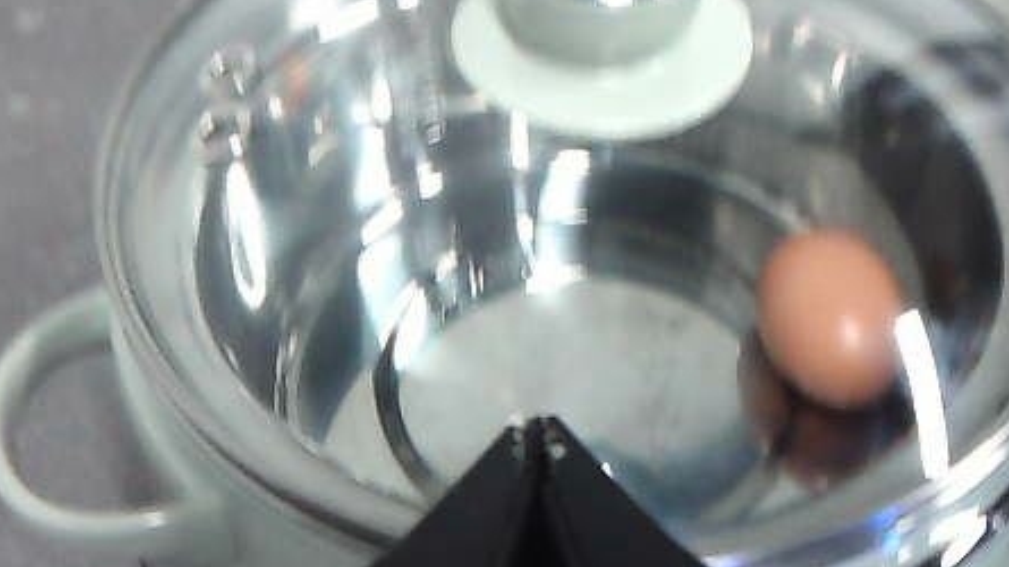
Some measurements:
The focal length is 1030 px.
<question>Estimate the camera's range to the lid located at (708, 289). Use centimetres. A rough figure will do. Reply in plain English.</question>
<answer>Seen from the camera, the lid located at (708, 289) lies at a depth of 36 centimetres.</answer>
<question>What's the grasp width for the egg located at (828, 298) (centimetres)? A rough figure will do. Reply in plain English.</question>
<answer>In reality, the egg located at (828, 298) is 4 centimetres wide.</answer>
<question>Based on this photo, what's the distance between the egg located at (828, 298) and the lid located at (708, 289) (centimetres)? A rough figure will do. Reply in plain English.</question>
<answer>The direct distance between the egg located at (828, 298) and the lid located at (708, 289) works out to 7 centimetres.</answer>
<question>From this vantage point, how far off is the egg located at (828, 298) (centimetres)? A rough figure will do. Reply in plain English.</question>
<answer>The distance from the camera to the egg located at (828, 298) is 29 centimetres.</answer>
